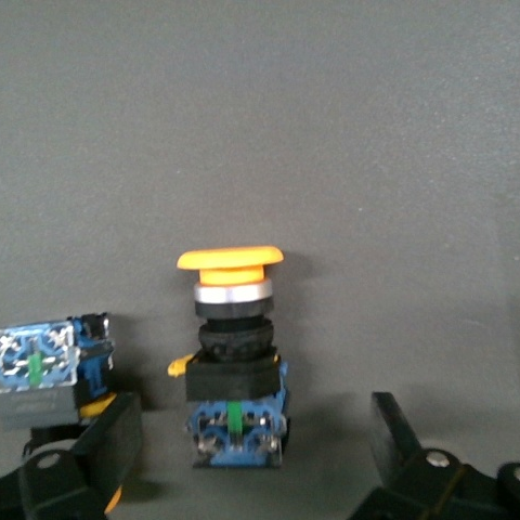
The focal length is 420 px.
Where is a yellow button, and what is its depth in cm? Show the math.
Position in the image: (232, 265)
Opposite edges: (229, 248), (232, 284)
Apparent size = √((232 - 229)² + (284 - 248)²) = 36 px
True size ≈ 1.3 cm
Depth = focal length · true size / apparent size = 420 · 1.3 / 36 = 15.2 cm
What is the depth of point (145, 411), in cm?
18.0
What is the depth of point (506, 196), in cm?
16.5
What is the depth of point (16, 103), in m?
0.184
